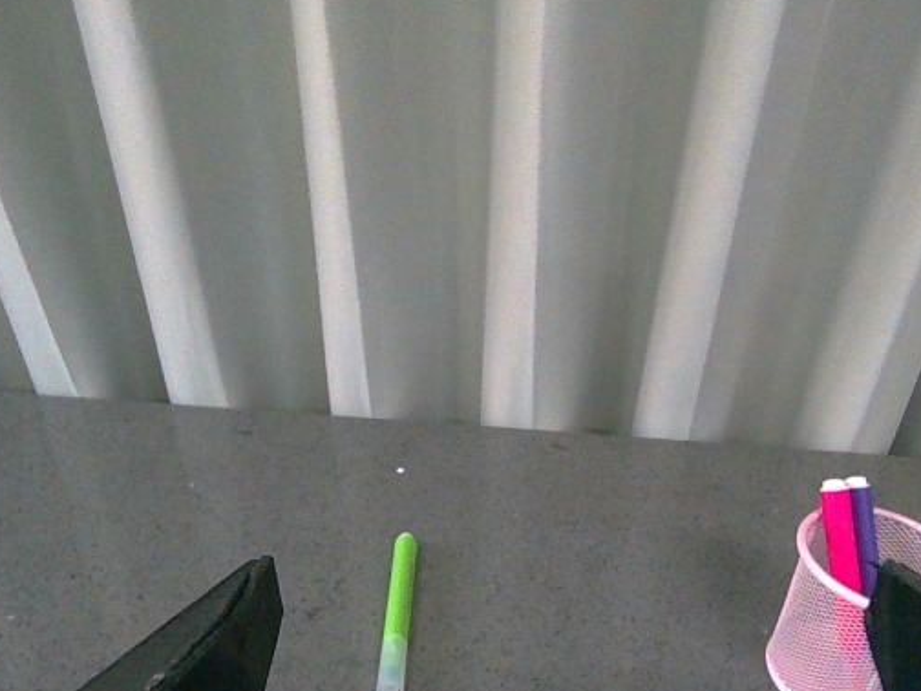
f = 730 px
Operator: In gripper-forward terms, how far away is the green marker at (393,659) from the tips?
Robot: The green marker at (393,659): 0.230m.
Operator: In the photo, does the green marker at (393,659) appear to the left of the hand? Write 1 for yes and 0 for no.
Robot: 1
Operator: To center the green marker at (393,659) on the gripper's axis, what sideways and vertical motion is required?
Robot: Move 0.072m left and 0.260m down.
